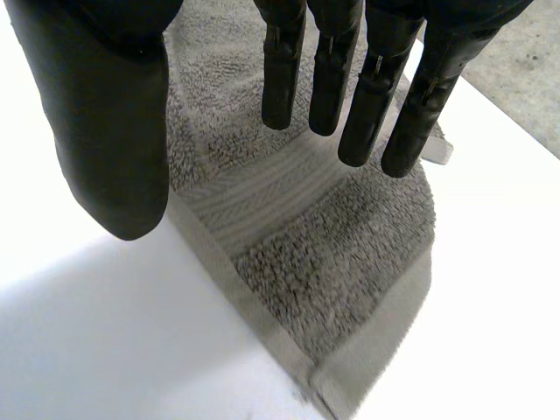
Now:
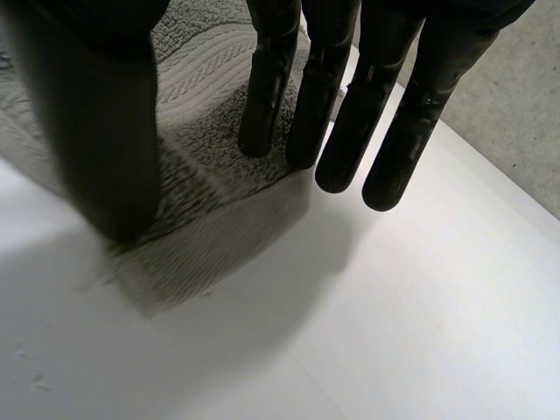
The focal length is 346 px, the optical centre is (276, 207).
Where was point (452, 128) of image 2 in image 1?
[532, 135]
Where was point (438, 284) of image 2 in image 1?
[547, 334]
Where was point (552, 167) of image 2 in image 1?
out of view
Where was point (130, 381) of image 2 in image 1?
out of view
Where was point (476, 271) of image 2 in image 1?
out of view
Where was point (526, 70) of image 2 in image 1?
out of view
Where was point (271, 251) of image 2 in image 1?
[419, 317]
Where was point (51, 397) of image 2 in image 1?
out of view
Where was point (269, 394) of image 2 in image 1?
out of view
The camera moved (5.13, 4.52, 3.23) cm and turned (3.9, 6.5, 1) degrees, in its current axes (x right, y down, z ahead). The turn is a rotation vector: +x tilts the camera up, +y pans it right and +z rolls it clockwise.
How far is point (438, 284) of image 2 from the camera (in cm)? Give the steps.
In image 1: (547, 334)
Lens distortion: small
With the camera's turn undone = (547, 334) rotated by (-3.9, -6.5, -1) degrees = (497, 346)
Shift in y = 346 - 284 = 62 px
Pixels from centre = 346 - 207 = 139 px
Depth = (focal length × move down - pixels from centre × move ahead) / shift = (346 × 4.52 - 139 × 3.23) / 62 = (1563.92 - 448.97) / 62 = 1114.95 / 62 = 18.0 cm
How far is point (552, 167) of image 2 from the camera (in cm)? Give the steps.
In image 1: out of view, so can't triangulate
Depth ≈ 49.1 cm
